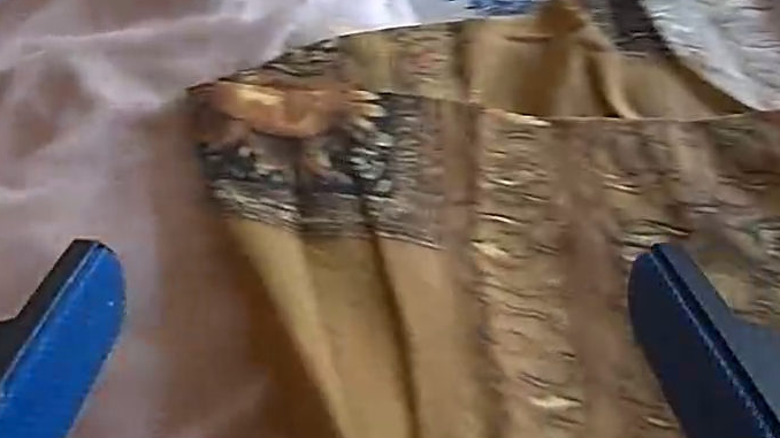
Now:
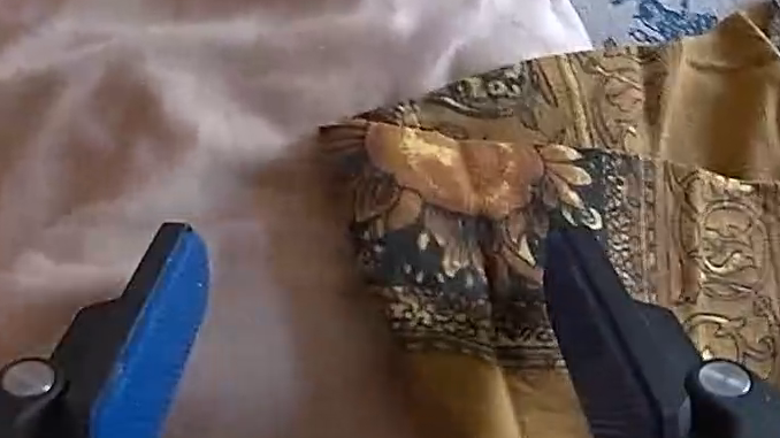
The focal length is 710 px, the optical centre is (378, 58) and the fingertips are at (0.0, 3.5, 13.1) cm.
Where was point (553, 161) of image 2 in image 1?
[354, 101]
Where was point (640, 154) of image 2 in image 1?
[433, 96]
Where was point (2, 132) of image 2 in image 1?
out of view
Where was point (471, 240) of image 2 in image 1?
[283, 152]
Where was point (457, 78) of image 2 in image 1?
[285, 51]
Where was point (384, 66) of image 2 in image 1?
[235, 46]
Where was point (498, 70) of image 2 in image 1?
[318, 43]
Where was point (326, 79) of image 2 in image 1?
[194, 58]
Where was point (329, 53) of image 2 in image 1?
[198, 41]
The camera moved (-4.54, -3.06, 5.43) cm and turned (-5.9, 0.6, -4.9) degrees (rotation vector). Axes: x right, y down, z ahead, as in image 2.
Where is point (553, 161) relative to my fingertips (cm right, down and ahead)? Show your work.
In image 1: (354, 101)
Lens distortion: small
With the camera's turn undone = (354, 101) rotated by (5.9, -0.6, 4.9) degrees = (346, 25)
Parallax in x = 346 − 553 = -207 px
Pixels from centre = 346 − 378 = -32 px
Depth = (focal length × move right − pixels from centre × move ahead) / parallax = (710 × (-4.54) − (-32) × 5.43) / (-207) = (-3223.4 − (-173.76)) / (-207) = -3049.64 / (-207) = 14.7 cm
Right of the camera = (x − centre x) × depth / focal length = (553 − 378) × 14.7 / 710 = 3.6 cm
Down from the camera = (y − centre y) × depth / focal length = (161 − 58) × 14.7 / 710 = 2.1 cm
From the fingertips = (right, down, depth) − fingertips = (3.6, 2.1, 14.7) − (0.0, 3.5, 13.1) = (3.6, -1.4, 1.6) cm
Would the fingertips close on that exact spot? no
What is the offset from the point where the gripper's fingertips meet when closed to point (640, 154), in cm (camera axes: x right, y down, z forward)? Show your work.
In image 1: (433, 96)
Lens distortion: small
With the camera's turn undone = (433, 96) rotated by (5.9, -0.6, 4.9) degrees = (425, 27)
Parallax in x = 425 − 640 = -215 px
Pixels from centre = 425 − 378 = 47 px
Depth = (focal length × move right − pixels from centre × move ahead) / parallax = (710 × (-4.54) − 47 × 5.43) / (-215) = (-3223.4 − 255.21) / (-215) = -3478.61 / (-215) = 16.2 cm
Right of the camera ≈ 6.3 cm
Down from the camera ≈ 2.3 cm
From the fingertips = (right, down, depth) − fingertips = (6.3, 2.3, 16.2) − (0.0, 3.5, 13.1) = (6.3, -1.2, 3.1) cm
Would the fingertips close on that exact spot? no
